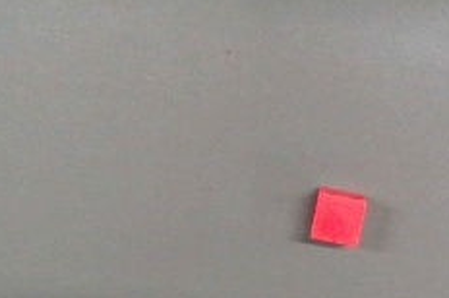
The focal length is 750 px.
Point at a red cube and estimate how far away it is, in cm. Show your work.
Position in the image: (337, 223)
Opposite edges: (334, 242), (344, 191)
Size in pixels = sqrt((344 - 334)^2 + (242 - 191)^2) = 52 px
Real size: about 3.9 cm
Distance = focal length * real size / size in pixels = 750 * 3.9 / 52 = 56.2 cm
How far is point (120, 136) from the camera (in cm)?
58.8
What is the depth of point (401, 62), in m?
0.571
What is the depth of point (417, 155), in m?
0.582
